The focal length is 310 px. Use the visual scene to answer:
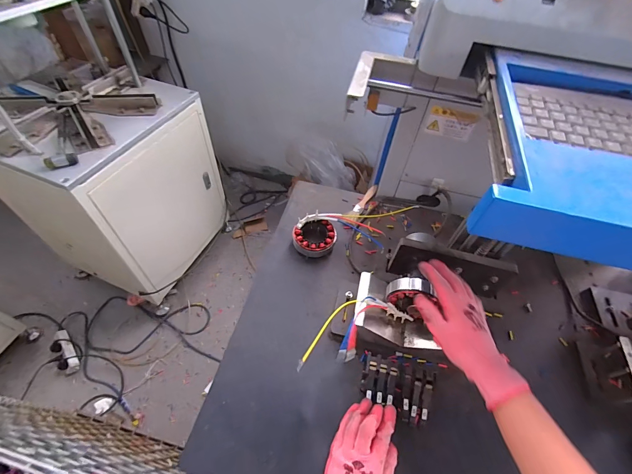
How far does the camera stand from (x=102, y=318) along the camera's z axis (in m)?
1.363

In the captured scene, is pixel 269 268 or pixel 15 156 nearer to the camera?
pixel 269 268

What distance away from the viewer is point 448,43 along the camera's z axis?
17.24 inches

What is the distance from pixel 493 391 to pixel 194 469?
396 millimetres

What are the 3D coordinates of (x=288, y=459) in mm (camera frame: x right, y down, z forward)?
(-39, 311, 435)

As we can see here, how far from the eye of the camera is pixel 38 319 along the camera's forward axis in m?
1.301

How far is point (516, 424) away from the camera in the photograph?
0.319m

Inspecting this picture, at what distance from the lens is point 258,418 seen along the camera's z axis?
1.514 ft

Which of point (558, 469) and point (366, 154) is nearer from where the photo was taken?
point (558, 469)

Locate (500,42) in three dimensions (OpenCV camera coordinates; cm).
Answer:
(24.5, -25.9, 41.2)

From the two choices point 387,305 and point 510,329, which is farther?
point 510,329

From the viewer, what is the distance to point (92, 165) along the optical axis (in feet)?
2.738

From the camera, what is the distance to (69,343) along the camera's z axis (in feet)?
4.039

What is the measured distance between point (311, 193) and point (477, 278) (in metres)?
0.401

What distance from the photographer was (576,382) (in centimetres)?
52.0

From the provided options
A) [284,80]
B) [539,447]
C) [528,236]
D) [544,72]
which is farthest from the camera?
[284,80]

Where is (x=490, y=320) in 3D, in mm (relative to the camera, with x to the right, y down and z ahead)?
(331, 158, 589)

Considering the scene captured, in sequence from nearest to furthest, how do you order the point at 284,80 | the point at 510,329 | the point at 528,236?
1. the point at 528,236
2. the point at 510,329
3. the point at 284,80

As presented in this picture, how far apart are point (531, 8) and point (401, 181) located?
0.362 metres

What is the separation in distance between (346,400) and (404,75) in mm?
546

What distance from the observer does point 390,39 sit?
114.9cm

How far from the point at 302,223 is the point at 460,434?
17.52 inches

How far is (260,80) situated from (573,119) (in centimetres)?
141.3
